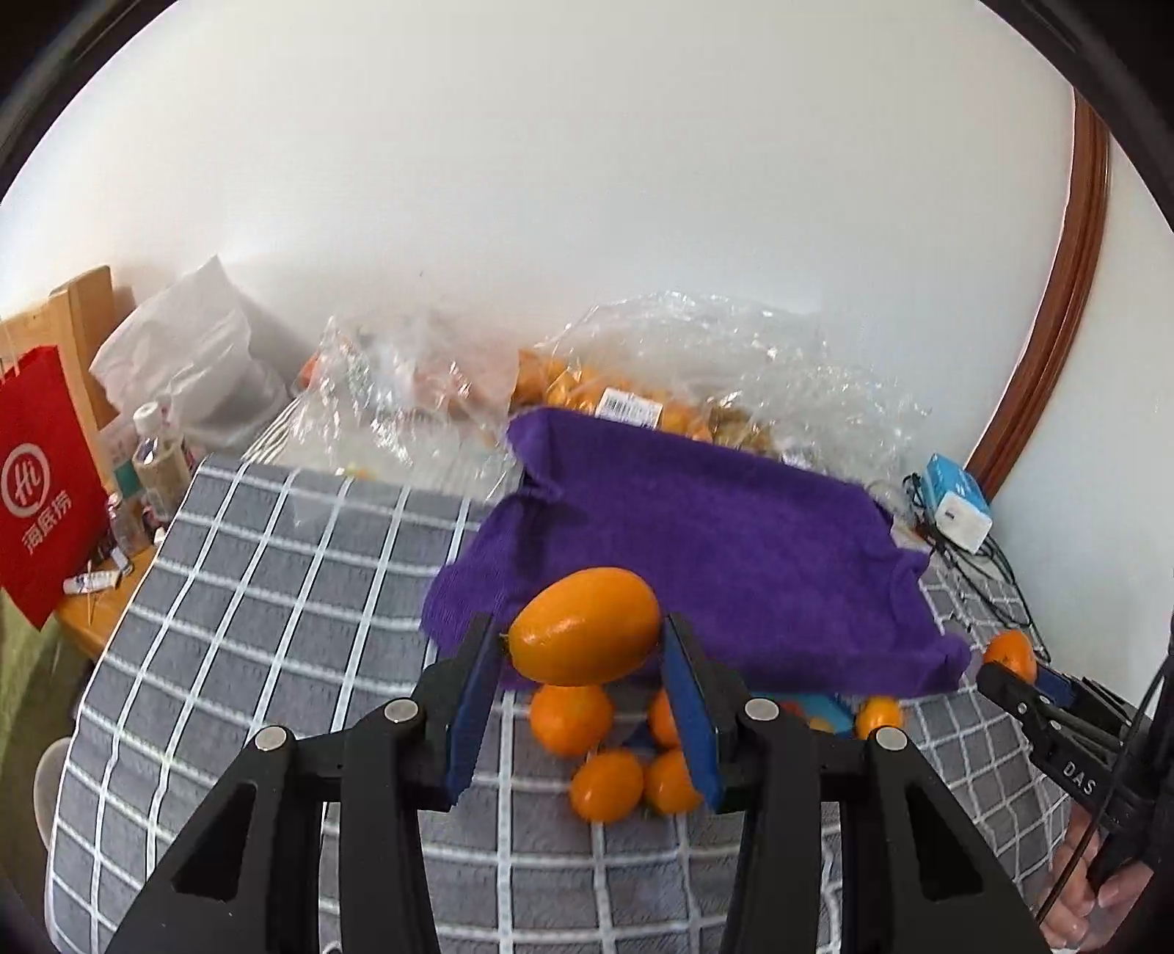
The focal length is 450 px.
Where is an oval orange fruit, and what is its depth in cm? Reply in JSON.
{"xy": [593, 624], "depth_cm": 10.5}
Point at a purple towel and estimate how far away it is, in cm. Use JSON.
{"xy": [789, 574], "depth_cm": 32.2}
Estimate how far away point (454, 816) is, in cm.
16.0
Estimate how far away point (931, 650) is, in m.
0.246
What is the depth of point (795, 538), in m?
0.357
